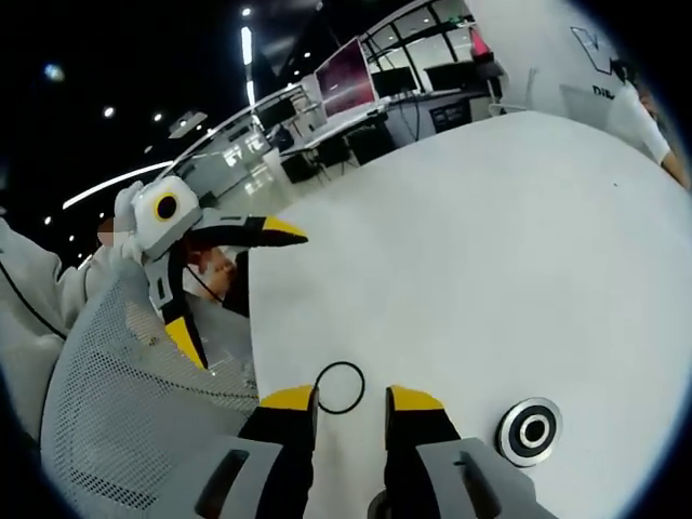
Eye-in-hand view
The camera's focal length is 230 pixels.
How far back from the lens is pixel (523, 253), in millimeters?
170 millimeters
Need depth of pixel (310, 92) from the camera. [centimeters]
376.1 centimeters
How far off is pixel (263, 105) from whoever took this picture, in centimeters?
386.6 centimeters
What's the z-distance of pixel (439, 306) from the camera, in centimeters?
17.7 centimeters
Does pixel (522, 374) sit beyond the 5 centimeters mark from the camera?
Yes
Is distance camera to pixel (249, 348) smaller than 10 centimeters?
No
